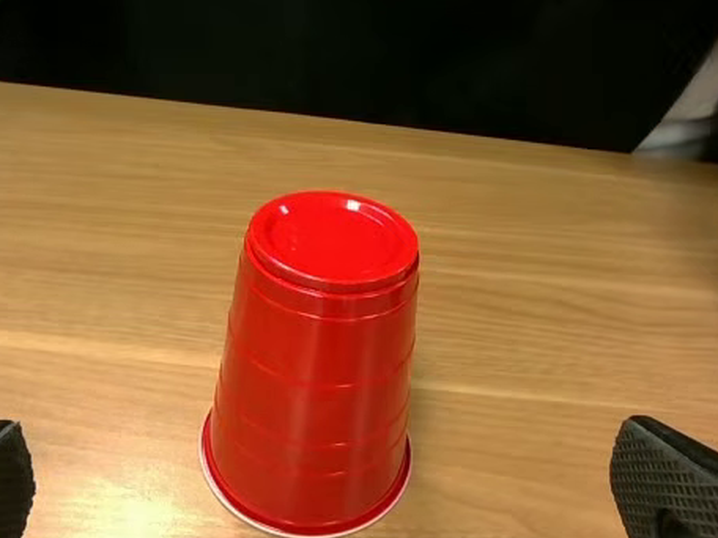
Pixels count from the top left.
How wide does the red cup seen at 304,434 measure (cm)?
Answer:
It measures about 7.0 cm.
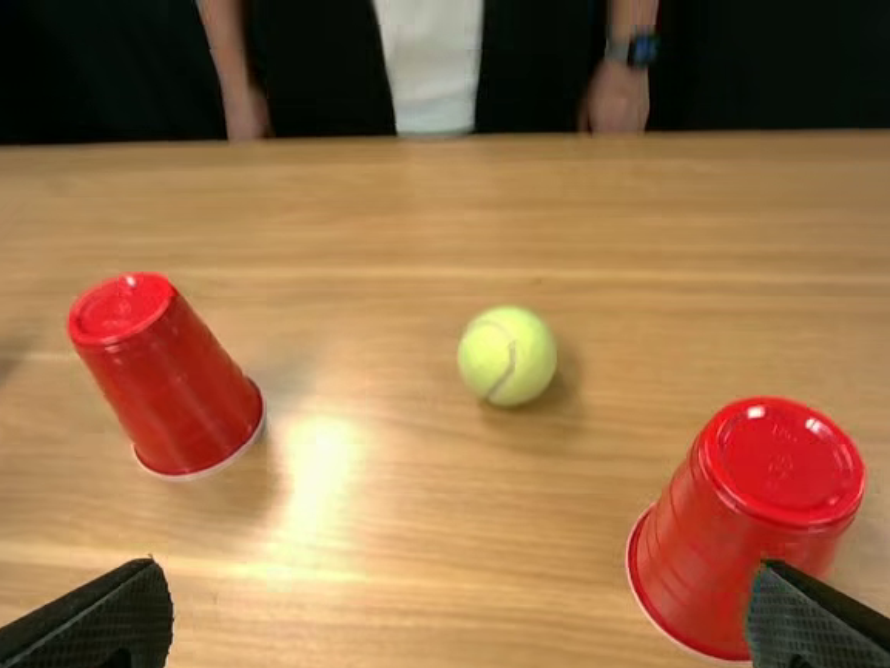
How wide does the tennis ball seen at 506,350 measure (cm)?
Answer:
It measures about 6.2 cm.
